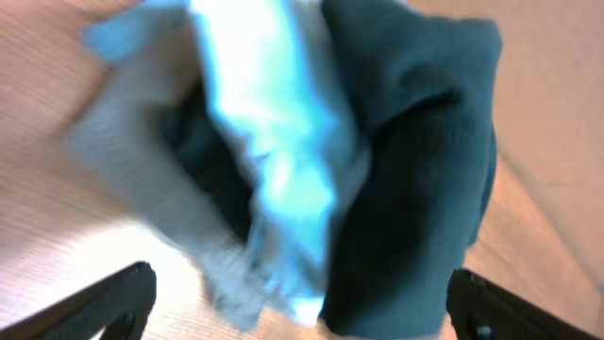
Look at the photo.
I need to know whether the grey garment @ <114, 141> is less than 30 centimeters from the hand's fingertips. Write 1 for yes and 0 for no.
1

